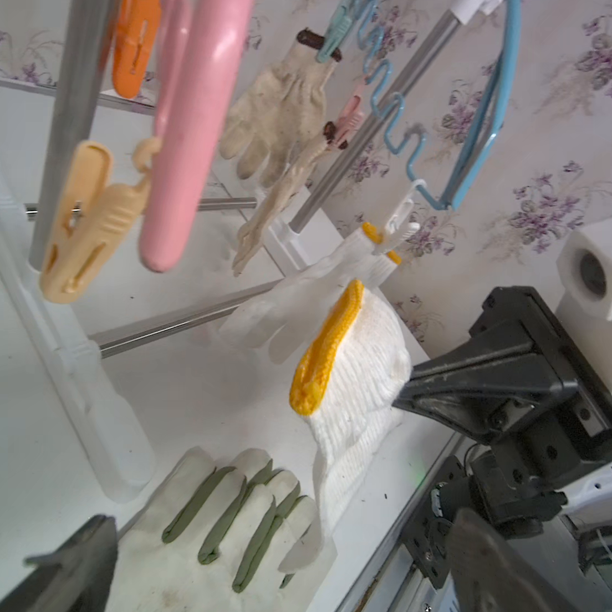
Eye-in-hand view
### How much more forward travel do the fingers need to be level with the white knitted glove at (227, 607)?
4.2 inches

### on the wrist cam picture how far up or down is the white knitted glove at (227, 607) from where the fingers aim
9.4 inches down

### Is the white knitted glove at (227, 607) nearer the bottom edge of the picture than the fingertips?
yes

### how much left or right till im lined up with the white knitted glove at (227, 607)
1.8 inches to the left

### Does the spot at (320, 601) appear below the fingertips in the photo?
yes

